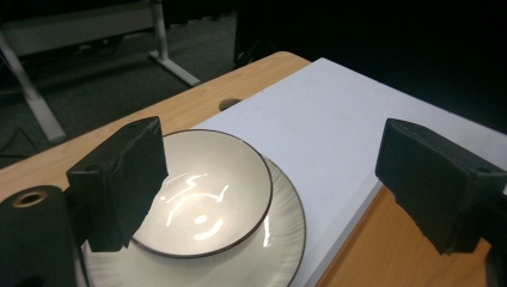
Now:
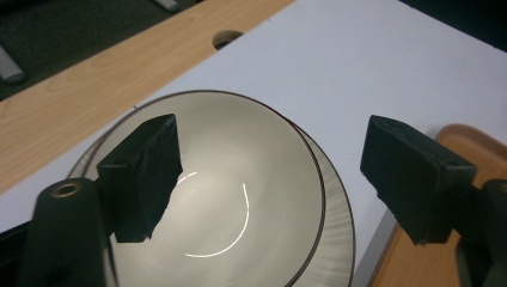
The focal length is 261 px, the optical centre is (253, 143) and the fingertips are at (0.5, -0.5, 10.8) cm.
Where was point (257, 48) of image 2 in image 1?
[251, 110]
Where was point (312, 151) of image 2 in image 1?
[267, 165]
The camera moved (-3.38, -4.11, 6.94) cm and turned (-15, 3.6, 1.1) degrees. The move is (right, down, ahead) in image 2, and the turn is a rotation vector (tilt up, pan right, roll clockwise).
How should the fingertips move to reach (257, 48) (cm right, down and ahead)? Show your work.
Same point in image 1: (251, 110)
Lens distortion: small
With the camera's turn undone = (251, 110) rotated by (15, -3.6, -1.1) degrees = (232, 36)
Shift in x = 232 - 257 = -25 px
Pixels from centre = 232 - 253 = -21 px
Depth = (focal length * move right - pixels from centre * move ahead) / shift = (261 * (-3.38) - (-21) * 6.94) / (-25) = (-882.18 - (-145.74)) / (-25) = -736.44 / (-25) = 29.5 cm
Right of the camera = (x - centre x) * depth / focal length = (257 - 253) * 29.5 / 261 = 0.5 cm
Down from the camera = (y - centre y) * depth / focal length = (48 - 143) * 29.5 / 261 = -10.7 cm
Offset = (right, down, depth) - fingertips = (0.5, -10.7, 29.5) - (0.5, -0.5, 10.8) = (0.0, -10.2, 18.7) cm
Between the fingers? no
